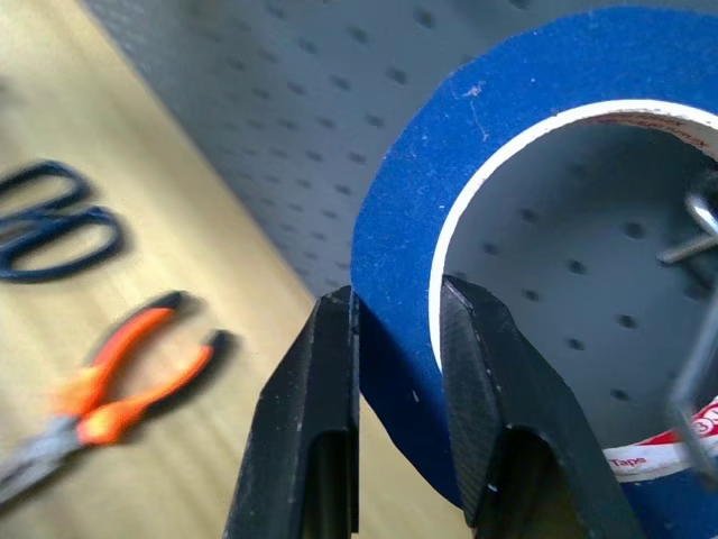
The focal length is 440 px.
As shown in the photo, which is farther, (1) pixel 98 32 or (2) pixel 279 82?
(1) pixel 98 32

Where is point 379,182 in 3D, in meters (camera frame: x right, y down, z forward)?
(0.006, -0.019, 0.099)

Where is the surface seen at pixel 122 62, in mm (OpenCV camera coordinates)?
(-193, -175, 369)

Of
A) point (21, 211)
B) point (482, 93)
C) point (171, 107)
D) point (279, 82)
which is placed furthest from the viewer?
point (171, 107)

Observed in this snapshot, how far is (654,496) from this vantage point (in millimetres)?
90

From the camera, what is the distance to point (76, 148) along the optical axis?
0.318m

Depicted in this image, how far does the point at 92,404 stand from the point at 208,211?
14.8cm

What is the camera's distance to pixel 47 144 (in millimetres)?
313

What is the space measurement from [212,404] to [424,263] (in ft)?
0.678

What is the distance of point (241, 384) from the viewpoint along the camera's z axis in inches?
10.64

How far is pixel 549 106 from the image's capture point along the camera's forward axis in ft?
0.311

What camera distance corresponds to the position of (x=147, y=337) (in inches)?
10.52

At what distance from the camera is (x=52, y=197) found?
29.5 cm

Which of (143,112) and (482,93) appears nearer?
(482,93)

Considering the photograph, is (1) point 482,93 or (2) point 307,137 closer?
(1) point 482,93

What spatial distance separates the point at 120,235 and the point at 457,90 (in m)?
0.268

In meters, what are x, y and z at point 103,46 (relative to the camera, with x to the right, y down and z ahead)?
(-0.211, -0.190, 0.371)

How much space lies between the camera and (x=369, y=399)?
0.096 metres

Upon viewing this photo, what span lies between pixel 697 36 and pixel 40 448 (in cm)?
29.9

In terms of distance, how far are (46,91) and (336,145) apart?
0.265 meters

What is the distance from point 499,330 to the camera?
0.076 metres

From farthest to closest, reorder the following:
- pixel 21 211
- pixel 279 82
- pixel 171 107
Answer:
pixel 171 107, pixel 21 211, pixel 279 82

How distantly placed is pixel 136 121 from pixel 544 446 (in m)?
0.373
